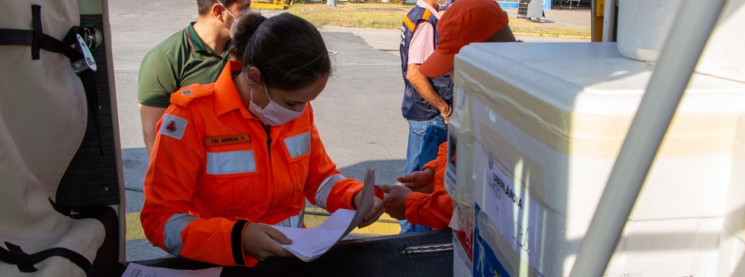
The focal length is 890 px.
1. What's the as-the-crow-flies distance from the blue safety vest located at <437, 83> to the blue jeans located at <422, 154>?
0.3 meters
2. Give me the depth of the blue safety vest located at <437, 83>.
3.9 meters
3. Determine whether the blue jeans located at <422, 154> or the white face mask located at <272, 111> is closer to the camera.
The white face mask
